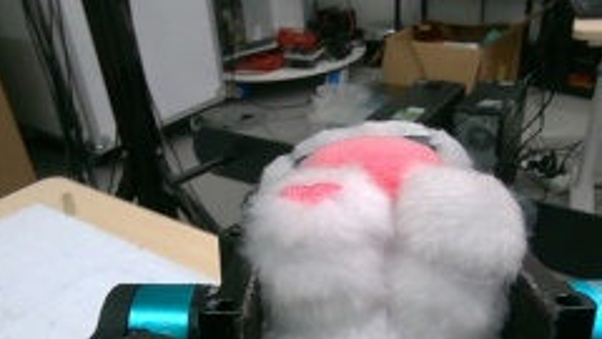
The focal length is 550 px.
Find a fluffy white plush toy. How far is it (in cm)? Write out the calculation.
Position in the image: (385, 247)
Endpoints: (267, 306), (507, 306)
Span in pixels = 507 - 267 = 240 px
True span: about 3.8 cm
Distance from the camera = focal length * true span / span in pixels = 550 * 3.8 / 240 = 8.7 cm
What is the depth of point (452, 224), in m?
0.084
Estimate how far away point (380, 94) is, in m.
2.734
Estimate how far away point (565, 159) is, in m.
1.971
